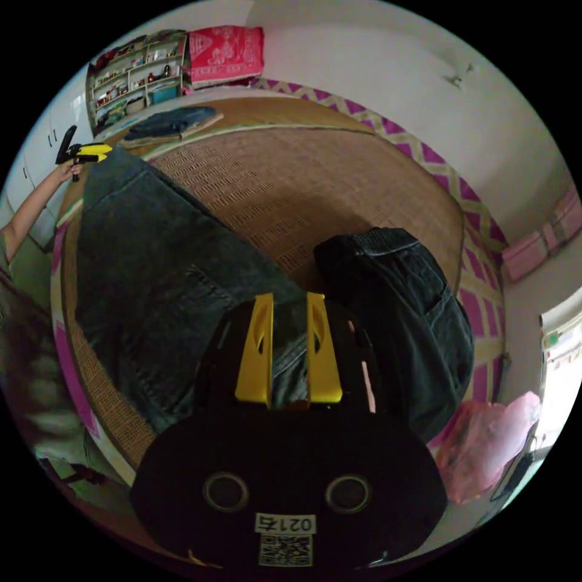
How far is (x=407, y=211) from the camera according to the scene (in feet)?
1.46

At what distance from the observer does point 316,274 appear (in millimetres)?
277

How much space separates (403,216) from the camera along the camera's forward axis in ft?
1.39
